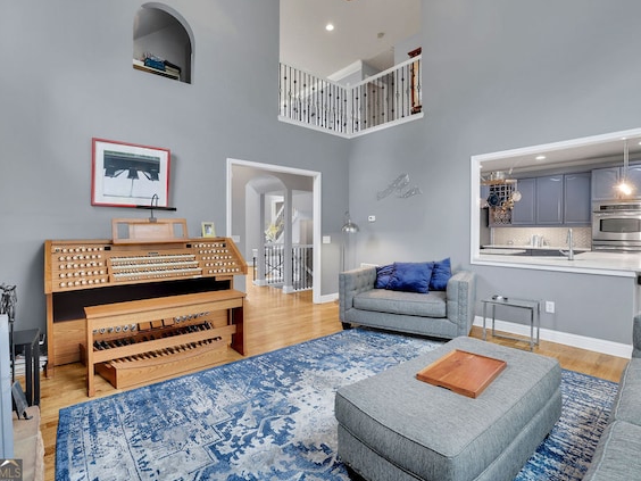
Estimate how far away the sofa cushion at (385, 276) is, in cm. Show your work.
Edges: (386, 265), (386, 289)
Physical size ≈ 30.6 cm
Size in the image = 289 − 265 = 24 px
Focal length ≈ 340 px
Distance = focal length × physical size / size in the image = 340 × 30.6 / 24 = 433.5 cm
